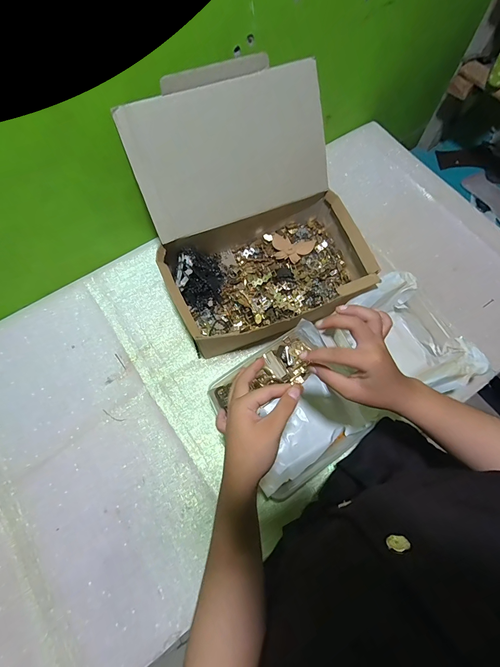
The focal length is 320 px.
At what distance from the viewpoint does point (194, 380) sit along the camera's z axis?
56.2cm

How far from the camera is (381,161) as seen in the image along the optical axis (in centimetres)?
71.7

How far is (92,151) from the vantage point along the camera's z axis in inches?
17.96

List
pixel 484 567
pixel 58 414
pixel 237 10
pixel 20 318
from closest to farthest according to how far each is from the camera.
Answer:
1. pixel 484 567
2. pixel 237 10
3. pixel 58 414
4. pixel 20 318

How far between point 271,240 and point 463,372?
0.404m

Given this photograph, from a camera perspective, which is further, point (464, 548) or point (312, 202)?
point (312, 202)

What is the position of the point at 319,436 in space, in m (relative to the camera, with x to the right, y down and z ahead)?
(0.117, 0.172, 0.529)

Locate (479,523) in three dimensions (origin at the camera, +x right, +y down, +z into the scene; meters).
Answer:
(0.150, 0.124, 0.206)

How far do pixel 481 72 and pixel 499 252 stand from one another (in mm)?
385

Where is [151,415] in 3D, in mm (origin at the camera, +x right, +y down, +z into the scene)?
(-168, 141, 539)

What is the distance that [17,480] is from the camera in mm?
508

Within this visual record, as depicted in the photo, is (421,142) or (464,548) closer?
(464,548)

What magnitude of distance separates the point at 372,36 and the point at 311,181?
1.086 ft

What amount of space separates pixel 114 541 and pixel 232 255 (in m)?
0.530

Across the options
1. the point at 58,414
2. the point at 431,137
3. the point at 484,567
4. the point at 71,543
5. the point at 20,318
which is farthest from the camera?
the point at 431,137

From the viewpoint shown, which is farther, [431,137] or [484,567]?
[431,137]

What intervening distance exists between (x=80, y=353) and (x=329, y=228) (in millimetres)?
530

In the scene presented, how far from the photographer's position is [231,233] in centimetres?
62.3

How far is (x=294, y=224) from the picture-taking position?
0.633 metres

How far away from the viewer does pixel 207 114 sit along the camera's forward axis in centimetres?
48.5

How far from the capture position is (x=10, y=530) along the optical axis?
479 mm

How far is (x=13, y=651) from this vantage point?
1.369 ft

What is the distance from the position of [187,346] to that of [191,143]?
0.334m
